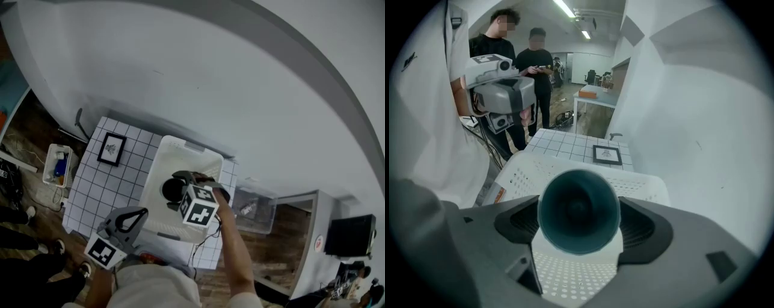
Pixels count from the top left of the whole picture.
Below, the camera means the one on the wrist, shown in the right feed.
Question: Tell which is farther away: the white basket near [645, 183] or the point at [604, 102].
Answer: the point at [604, 102]

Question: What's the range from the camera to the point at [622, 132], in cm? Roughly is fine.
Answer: approximately 89 cm

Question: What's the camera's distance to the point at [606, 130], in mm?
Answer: approximately 2078 mm

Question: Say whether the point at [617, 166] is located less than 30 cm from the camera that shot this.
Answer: no

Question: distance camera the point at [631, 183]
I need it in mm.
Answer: approximately 194 mm

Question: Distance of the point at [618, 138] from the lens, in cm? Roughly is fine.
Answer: approximately 96 cm

